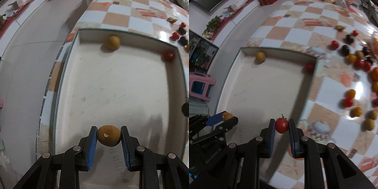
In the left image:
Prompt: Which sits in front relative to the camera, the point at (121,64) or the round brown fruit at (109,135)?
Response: round brown fruit at (109,135)

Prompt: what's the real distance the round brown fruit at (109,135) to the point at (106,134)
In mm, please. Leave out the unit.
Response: 3

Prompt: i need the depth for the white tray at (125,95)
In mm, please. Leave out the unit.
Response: 167

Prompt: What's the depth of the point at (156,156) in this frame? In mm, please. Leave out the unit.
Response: 61

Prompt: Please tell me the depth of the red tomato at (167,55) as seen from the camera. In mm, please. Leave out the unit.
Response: 167

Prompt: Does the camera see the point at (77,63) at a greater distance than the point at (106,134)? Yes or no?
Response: yes

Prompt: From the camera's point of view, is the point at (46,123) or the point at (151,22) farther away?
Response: point at (151,22)

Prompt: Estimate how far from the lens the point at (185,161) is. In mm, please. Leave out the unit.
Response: 125

